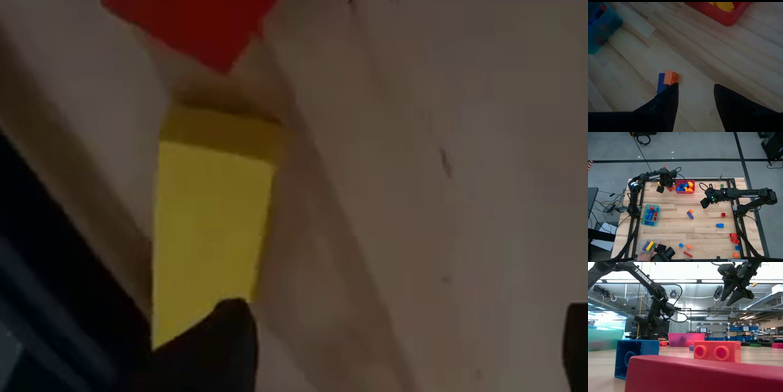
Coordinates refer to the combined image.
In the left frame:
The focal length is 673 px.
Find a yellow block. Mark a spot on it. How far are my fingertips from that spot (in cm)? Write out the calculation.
Where the fingertips would meet: pixel (428, 334), depth ≈ 11.0 cm
Yellow block: pixel (214, 222), depth ≈ 14.5 cm
Forward = object depth - fingertip depth = 14.5 - 11.0 = 3.5 cm
Right of the fingertips ≈ -4.3 cm
Down from the fingertips ≈ -1.8 cm
Straight-line distance = √(forward² + right² + down²) = √(3.5² + (-4.3)² + (-1.8)²) = 5.8 cm
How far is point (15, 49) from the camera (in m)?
0.135
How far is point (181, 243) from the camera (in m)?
0.149
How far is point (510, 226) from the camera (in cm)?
16.1
